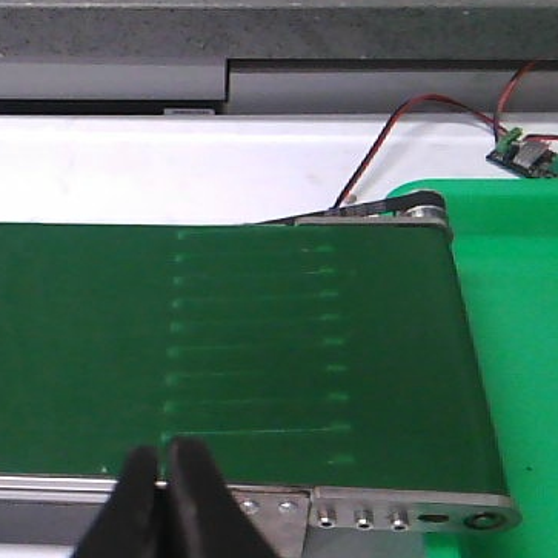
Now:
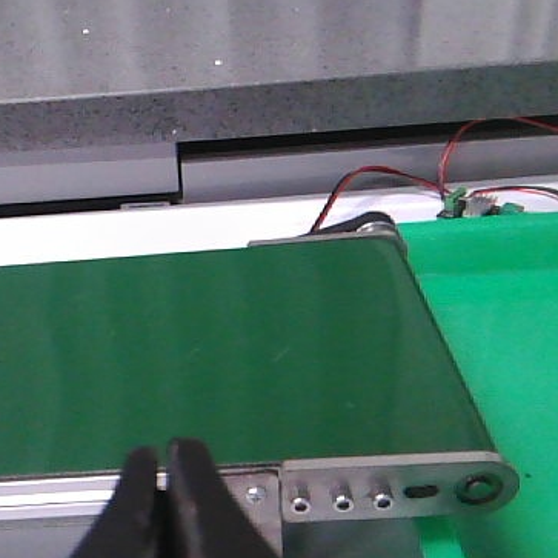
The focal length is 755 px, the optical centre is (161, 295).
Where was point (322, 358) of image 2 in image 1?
[358, 370]
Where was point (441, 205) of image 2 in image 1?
[494, 143]
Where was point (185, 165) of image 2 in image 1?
[234, 74]
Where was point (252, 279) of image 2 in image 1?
[299, 264]
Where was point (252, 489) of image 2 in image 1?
[285, 504]
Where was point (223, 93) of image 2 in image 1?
[283, 13]
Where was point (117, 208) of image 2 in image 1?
[160, 113]
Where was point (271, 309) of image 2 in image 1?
[314, 304]
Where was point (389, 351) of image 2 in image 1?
[423, 367]
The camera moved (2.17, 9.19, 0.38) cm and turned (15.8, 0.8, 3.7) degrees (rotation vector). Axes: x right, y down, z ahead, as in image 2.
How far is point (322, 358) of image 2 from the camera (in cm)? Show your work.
Same point in image 1: (358, 370)
Lens distortion: small
Without the rotation = (358, 370) rotated by (-15.8, -0.8, -3.7) degrees = (371, 577)
Shift in y = 577 - 358 = 219 px
Pixels from centre = 577 - 295 = 282 px
Depth = (focal length * move down - pixels from centre * move ahead) / shift = (755 * 9.19 - 282 * 0.38) / 219 = (6938.45 - 107.16) / 219 = 6831.29 / 219 = 31.2 cm
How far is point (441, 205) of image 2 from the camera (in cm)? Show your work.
Same point in image 1: (494, 143)
Lens distortion: small
Without the rotation = (494, 143) rotated by (-15.8, -0.8, -3.7) degrees = (471, 333)
Shift in y = 333 - 205 = 128 px
Pixels from centre = 333 - 295 = 38 px
Depth = (focal length * move down - pixels from centre * move ahead) / shift = (755 * 9.19 - 38 * 0.38) / 128 = (6938.45 - 14.44) / 128 = 6924.01 / 128 = 54.1 cm
